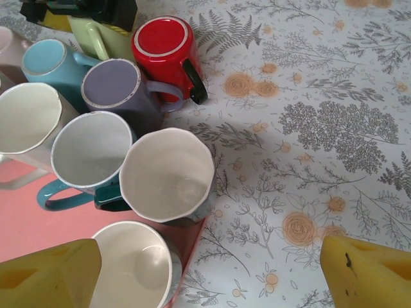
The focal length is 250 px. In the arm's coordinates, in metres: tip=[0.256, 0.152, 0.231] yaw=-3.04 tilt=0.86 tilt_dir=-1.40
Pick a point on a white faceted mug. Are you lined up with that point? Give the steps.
White faceted mug: at (166, 173)
Where the gripper would land if it went straight down: (225, 259)
Error right in the image ≈ -0.061 m
Error up in the image ≈ 0.092 m
Image right, in the arm's axes = (cos(yaw), sin(yaw)) = (cos(-3.04), sin(-3.04)) = (-0.995, -0.101)
Image up, in the arm's axes = (-sin(yaw), cos(yaw)) = (0.101, -0.995)
Move = error right * image right + error up * image up = -0.061 * (-0.995, -0.101) + 0.092 * (0.101, -0.995) = (0.070, -0.085) m
Target = tip + move = (0.256, 0.152) + (0.070, -0.085) = (0.326, 0.067) m
Length of the move = sqrt(0.070^2 + (-0.085)^2) = 0.110 m
Lined up (within 0.02 m)? 0.110 >= 0.02, so no
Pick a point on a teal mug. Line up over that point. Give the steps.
Teal mug: at (90, 151)
Where the gripper would land if it went straight down: (225, 259)
Error right in the image ≈ -0.145 m
Error up in the image ≈ 0.115 m
Image right, in the arm's axes = (cos(yaw), sin(yaw)) = (cos(-3.04), sin(-3.04)) = (-0.995, -0.101)
Image up, in the arm's axes = (-sin(yaw), cos(yaw)) = (0.101, -0.995)
Move = error right * image right + error up * image up = -0.145 * (-0.995, -0.101) + 0.115 * (0.101, -0.995) = (0.156, -0.100) m
Target = tip + move = (0.256, 0.152) + (0.156, -0.100) = (0.412, 0.052) m
Length of the move = sqrt(0.156^2 + (-0.100)^2) = 0.185 m
Lined up before moving (within 0.02 m)? 0.185 >= 0.02, so no
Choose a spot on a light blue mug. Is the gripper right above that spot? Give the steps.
Light blue mug: at (44, 58)
Where the gripper would land if it went straight down: (225, 259)
Error right in the image ≈ -0.200 m
Error up in the image ≈ 0.223 m
Image right, in the arm's axes = (cos(yaw), sin(yaw)) = (cos(-3.04), sin(-3.04)) = (-0.995, -0.101)
Image up, in the arm's axes = (-sin(yaw), cos(yaw)) = (0.101, -0.995)
Move = error right * image right + error up * image up = -0.200 * (-0.995, -0.101) + 0.223 * (0.101, -0.995) = (0.222, -0.202) m
Target = tip + move = (0.256, 0.152) + (0.222, -0.202) = (0.478, -0.050) m
Length of the move = sqrt(0.222^2 + (-0.202)^2) = 0.300 m
Lined up (within 0.02 m)? 0.300 >= 0.02, so no
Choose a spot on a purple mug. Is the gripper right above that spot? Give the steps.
Purple mug: at (113, 83)
Where the gripper would land if it went straight down: (225, 259)
Error right in the image ≈ -0.120 m
Error up in the image ≈ 0.192 m
Image right, in the arm's axes = (cos(yaw), sin(yaw)) = (cos(-3.04), sin(-3.04)) = (-0.995, -0.101)
Image up, in the arm's axes = (-sin(yaw), cos(yaw)) = (0.101, -0.995)
Move = error right * image right + error up * image up = -0.120 * (-0.995, -0.101) + 0.192 * (0.101, -0.995) = (0.139, -0.179) m
Target = tip + move = (0.256, 0.152) + (0.139, -0.179) = (0.395, -0.027) m
Length of the move = sqrt(0.139^2 + (-0.179)^2) = 0.227 m
Lined up (within 0.02 m)? 0.227 >= 0.02, so no
